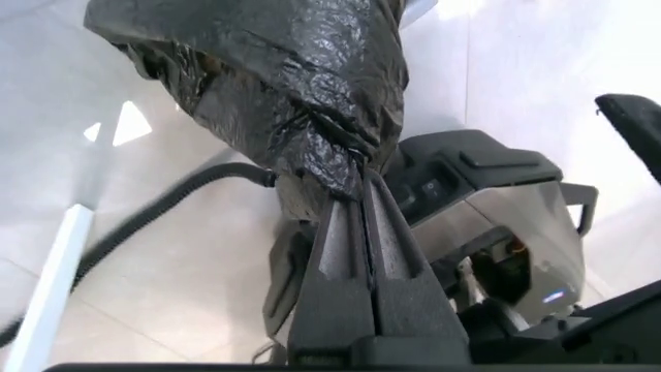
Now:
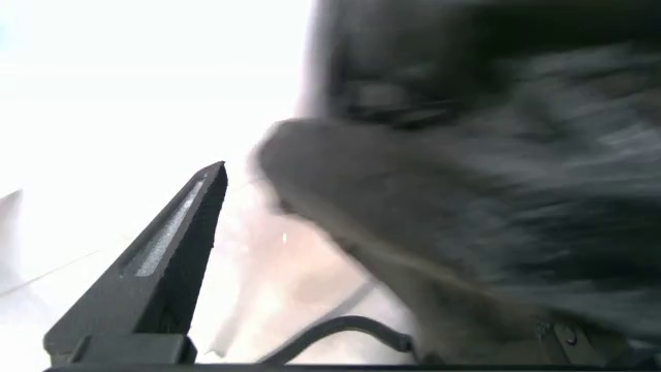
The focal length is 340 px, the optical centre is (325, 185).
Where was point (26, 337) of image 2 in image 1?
out of view
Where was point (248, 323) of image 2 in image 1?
[117, 173]
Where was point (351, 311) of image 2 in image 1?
[232, 161]
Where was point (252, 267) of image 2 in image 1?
[110, 110]
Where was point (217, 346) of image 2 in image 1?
[84, 198]
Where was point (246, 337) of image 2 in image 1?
[117, 188]
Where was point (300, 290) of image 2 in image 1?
[173, 138]
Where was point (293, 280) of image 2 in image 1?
[164, 127]
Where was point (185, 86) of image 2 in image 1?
out of view
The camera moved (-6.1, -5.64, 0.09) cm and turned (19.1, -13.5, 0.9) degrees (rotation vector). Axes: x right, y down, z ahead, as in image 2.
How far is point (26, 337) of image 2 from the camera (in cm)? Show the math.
Match in image 1: out of view, so can't triangulate
Depth ≈ 48.3 cm
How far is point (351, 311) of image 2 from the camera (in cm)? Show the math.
Match in image 1: (232, 161)
Lens distortion: small
Corrected for the turn = (232, 161) rotated by (-19.1, 13.5, -0.9) degrees = (314, 277)
Disparity in x = 314 - 351 = -37 px
Pixels from centre = 314 - 325 = -11 px
Depth = (focal length * move right - pixels from centre * move ahead) / disparity = (340 * (-6.1) - (-11) * 0.09) / (-37) = (-2074 - (-0.99)) / (-37) = -2073.01 / (-37) = 56.0 cm
